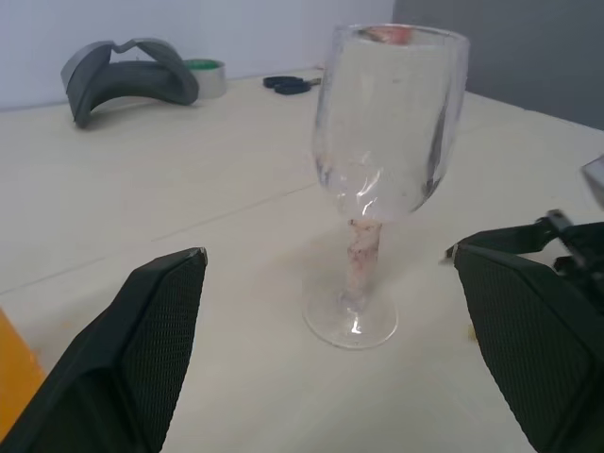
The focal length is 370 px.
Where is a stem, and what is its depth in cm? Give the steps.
Pixel: (363, 245)
Edge pixels: (348, 264), (376, 265)
Size in pixels = sqrt((376 - 348)**2 + (265 - 264)**2) = 28 px
True size ~ 1.8 cm
Distance from the camera = focal length * true size / size in pixels = 370 * 1.8 / 28 = 23.8 cm
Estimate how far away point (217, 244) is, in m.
0.307
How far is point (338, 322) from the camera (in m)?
0.252
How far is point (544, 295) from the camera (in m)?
0.069
